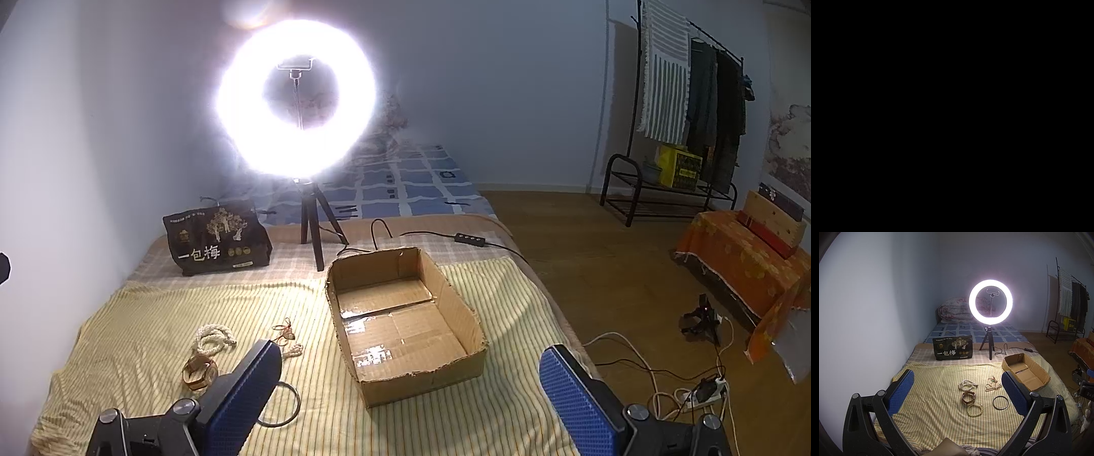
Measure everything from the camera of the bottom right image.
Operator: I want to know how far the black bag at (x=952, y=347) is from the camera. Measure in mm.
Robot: 643 millimeters
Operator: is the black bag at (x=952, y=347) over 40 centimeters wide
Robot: no
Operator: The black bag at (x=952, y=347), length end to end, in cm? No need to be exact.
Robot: 24 centimeters
